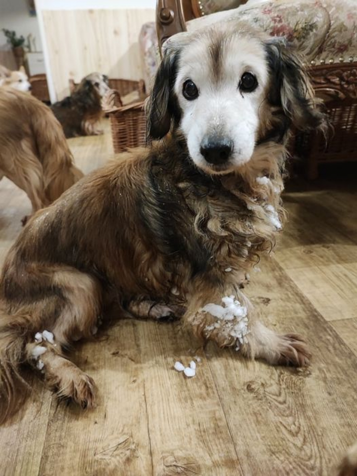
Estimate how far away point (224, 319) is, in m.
0.462
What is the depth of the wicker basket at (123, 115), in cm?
102.2
